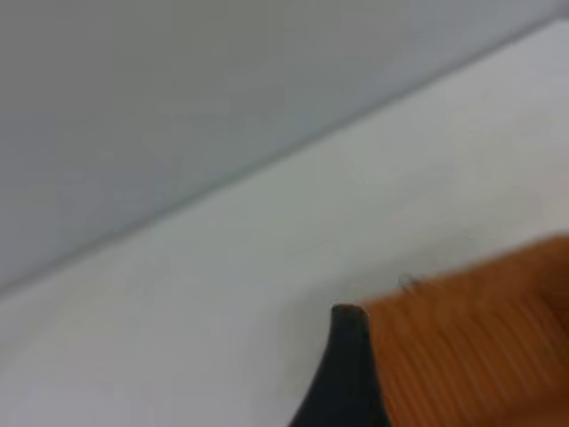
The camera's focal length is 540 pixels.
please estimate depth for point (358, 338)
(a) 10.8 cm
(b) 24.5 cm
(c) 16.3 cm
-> a
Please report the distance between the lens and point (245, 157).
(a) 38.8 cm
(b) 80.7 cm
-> b
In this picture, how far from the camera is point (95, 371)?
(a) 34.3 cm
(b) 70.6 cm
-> b
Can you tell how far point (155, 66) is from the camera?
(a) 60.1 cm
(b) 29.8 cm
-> a
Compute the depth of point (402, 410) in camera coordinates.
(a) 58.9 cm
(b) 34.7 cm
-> a
